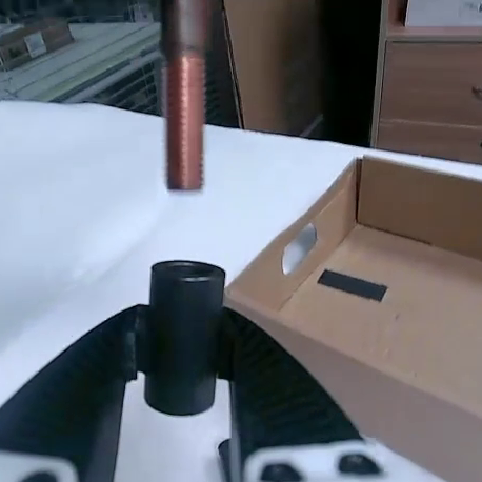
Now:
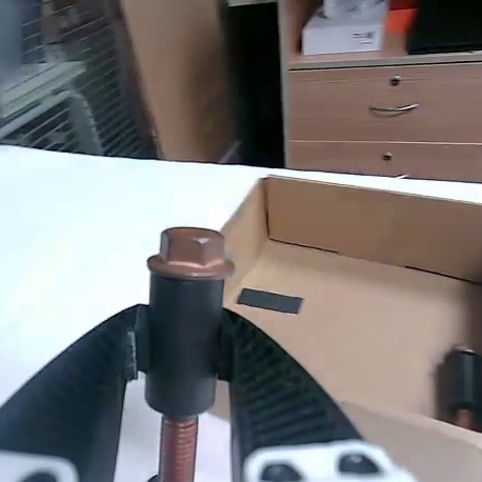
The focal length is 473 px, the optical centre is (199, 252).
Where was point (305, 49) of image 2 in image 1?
[409, 20]
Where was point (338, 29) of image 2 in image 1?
[448, 1]
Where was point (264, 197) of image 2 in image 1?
[357, 178]
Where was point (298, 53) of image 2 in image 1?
[400, 23]
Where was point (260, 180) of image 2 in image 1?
[355, 160]
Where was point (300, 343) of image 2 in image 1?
[382, 332]
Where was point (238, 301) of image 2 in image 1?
[319, 282]
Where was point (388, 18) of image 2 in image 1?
out of view
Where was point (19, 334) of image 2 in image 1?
[105, 288]
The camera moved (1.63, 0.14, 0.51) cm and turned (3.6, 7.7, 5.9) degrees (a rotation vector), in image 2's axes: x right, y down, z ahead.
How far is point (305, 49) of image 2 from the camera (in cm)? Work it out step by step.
In image 1: (409, 20)
Lens distortion: small
Without the rotation = (409, 20) rotated by (-3.6, -7.7, -5.9) degrees = (311, 49)
Parallax in x = 311 - 305 = 6 px, too small to triangulate
Estimated depth ~ 143.8 cm
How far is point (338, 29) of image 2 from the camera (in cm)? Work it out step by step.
In image 1: (448, 1)
Lens distortion: small
Without the rotation = (448, 1) rotated by (-3.6, -7.7, -5.9) degrees = (343, 31)
Parallax in x = 343 - 338 = 5 px, too small to triangulate
Estimated depth ~ 137.7 cm
